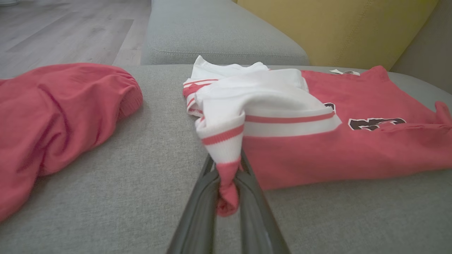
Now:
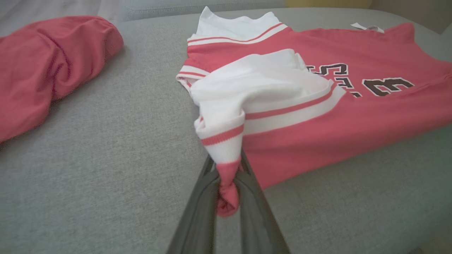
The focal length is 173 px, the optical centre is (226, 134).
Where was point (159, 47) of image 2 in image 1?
[182, 108]
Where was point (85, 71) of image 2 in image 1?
[89, 141]
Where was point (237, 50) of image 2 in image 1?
hidden
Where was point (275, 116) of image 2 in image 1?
moved
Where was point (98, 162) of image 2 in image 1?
out of view
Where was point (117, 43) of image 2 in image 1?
[135, 102]
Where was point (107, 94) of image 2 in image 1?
[110, 173]
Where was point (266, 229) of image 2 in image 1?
on the gripper
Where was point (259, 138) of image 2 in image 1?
moved
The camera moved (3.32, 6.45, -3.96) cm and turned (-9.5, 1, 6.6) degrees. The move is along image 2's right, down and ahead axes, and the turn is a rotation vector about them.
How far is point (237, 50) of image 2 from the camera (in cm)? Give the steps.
Same point in image 1: hidden, so can't triangulate
Depth ≈ 23.0 cm
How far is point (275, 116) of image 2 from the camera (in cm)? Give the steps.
Same point in image 1: it moved, so can't triangulate
Depth ≈ 11.0 cm
